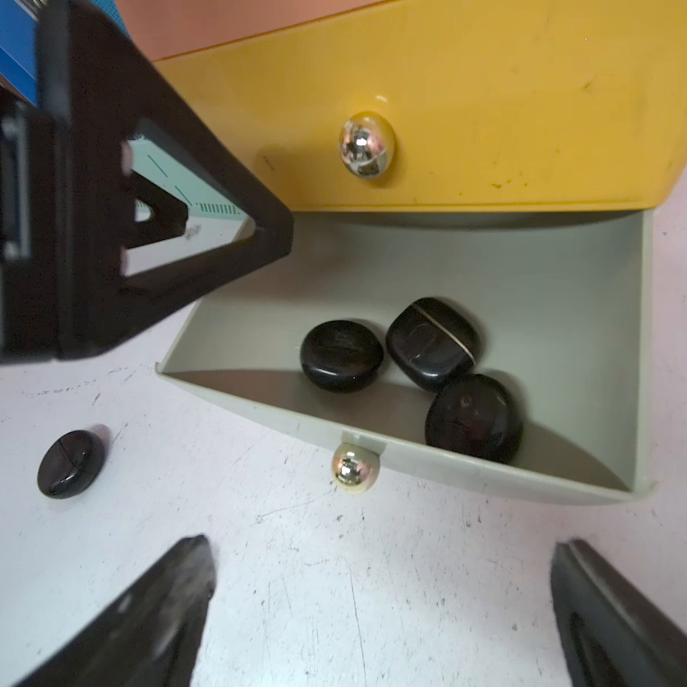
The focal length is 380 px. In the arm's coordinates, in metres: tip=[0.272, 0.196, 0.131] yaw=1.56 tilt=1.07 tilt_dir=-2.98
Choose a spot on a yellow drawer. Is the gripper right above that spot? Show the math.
Yellow drawer: at (547, 103)
Going straight down, the gripper lands at: (463, 590)
Offset right in the picture: about 0.062 m
Offset up in the picture: about 0.125 m
Picture right, in the arm's axes = (cos(yaw), sin(yaw)) = (cos(1.56), sin(1.56)) = (0.011, 1.000)
Picture up, in the arm's axes = (-sin(yaw), cos(yaw)) = (-1.000, 0.011)
Move = offset right * picture right + offset up * picture up = 0.062 * (0.011, 1.000) + 0.125 * (-1.000, 0.011) = (-0.124, 0.063) m
Target = tip + move = (0.272, 0.196) + (-0.124, 0.063) = (0.148, 0.259) m
Length of the move = sqrt((-0.124)^2 + 0.063^2) = 0.139 m
Lined up (within 0.02 m)? 0.139 >= 0.02, so no
